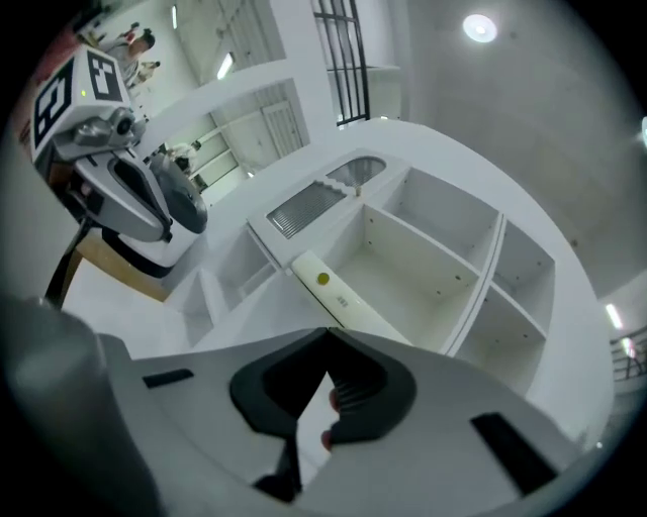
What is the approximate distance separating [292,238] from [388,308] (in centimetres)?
39.8

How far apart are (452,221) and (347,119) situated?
2281mm

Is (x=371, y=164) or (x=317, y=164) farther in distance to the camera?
(x=317, y=164)

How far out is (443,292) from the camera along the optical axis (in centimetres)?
41.1

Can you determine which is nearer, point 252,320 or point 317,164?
point 252,320

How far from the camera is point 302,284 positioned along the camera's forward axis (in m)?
0.353

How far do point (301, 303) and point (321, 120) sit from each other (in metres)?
2.093

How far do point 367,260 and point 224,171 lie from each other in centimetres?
736.9

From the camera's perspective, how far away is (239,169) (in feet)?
17.785

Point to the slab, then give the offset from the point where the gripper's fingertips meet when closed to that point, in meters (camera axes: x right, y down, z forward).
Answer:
(333,294), offset (0.021, 0.026, 0.193)

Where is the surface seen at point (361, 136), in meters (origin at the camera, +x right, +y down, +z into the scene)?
(0.394, -1.313, 1.427)

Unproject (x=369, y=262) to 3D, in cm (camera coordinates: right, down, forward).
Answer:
(17.7, 2.9, 60.6)

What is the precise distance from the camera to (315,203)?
19.47 inches

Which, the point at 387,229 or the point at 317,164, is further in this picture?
the point at 317,164

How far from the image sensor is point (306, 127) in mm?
1500

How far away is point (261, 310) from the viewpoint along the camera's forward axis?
42.3cm

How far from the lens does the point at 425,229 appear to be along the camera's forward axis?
623 millimetres

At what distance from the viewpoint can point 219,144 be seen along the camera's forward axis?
15.465 ft
